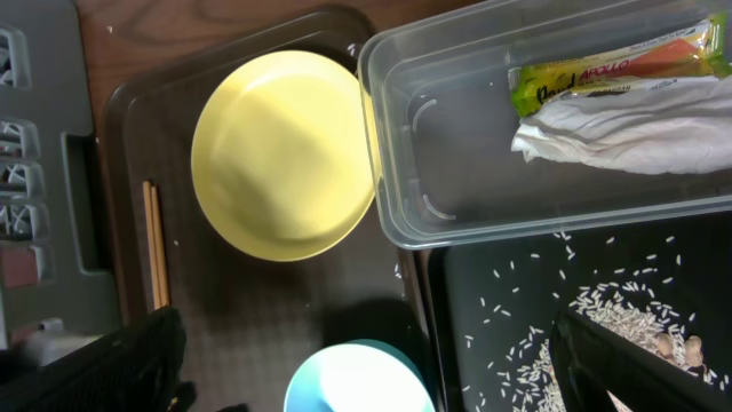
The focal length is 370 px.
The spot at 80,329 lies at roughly 35.8 centimetres from the camera.
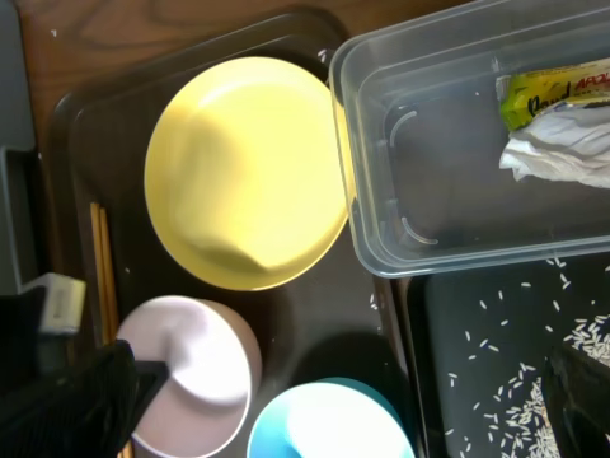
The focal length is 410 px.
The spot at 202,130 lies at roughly 36.6 centimetres from the camera.
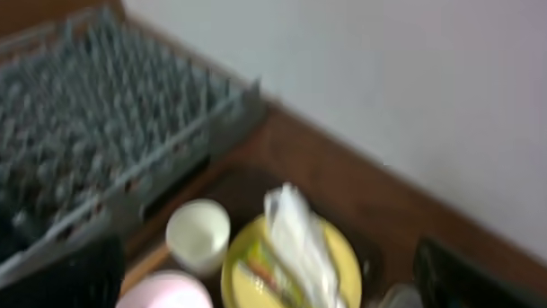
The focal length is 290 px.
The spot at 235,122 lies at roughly 54.3 centimetres from the camera.
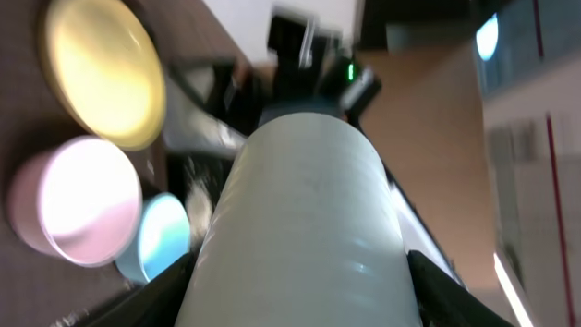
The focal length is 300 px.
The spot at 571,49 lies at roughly 218.0 centimetres from the camera.
